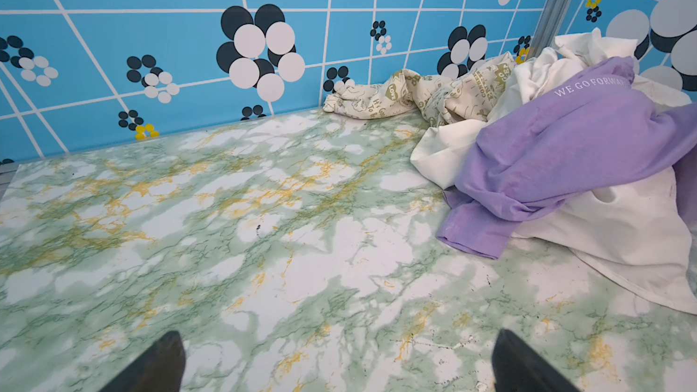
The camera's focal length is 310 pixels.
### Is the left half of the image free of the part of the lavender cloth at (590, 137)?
Yes.

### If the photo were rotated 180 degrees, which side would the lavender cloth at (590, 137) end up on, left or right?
Left.

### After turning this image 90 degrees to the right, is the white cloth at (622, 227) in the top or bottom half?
Bottom.

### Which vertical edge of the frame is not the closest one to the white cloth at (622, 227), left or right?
Left.

